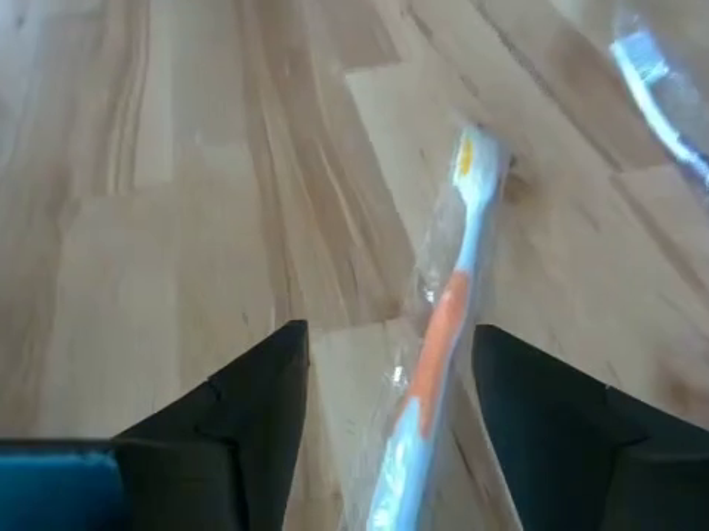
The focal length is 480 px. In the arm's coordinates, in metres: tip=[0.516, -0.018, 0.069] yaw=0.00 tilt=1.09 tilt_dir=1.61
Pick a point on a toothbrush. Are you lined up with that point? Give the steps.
Toothbrush: at (409, 449)
Going straight down, the gripper lands at: (394, 432)
Offset right in the image ≈ 0.004 m
Offset up in the image ≈ -0.005 m
Image right, in the arm's axes = (cos(yaw), sin(yaw)) = (cos(0.00), sin(0.00)) = (1.000, 0.000)
Image up, in the arm's axes = (-sin(yaw), cos(yaw)) = (0.000, 1.000)
Move = offset right × image right + offset up × image up = 0.004 × (1.000, 0.000) + (-0.005) × (0.000, 1.000) = (0.004, -0.005) m
Goal = tip + move = (0.516, -0.018) + (0.004, -0.005) = (0.520, -0.023) m
Length of the move = √(0.004² + (-0.005)²) = 0.006 m
Lined up (within 0.02 m)? 0.006 < 0.02, so yes
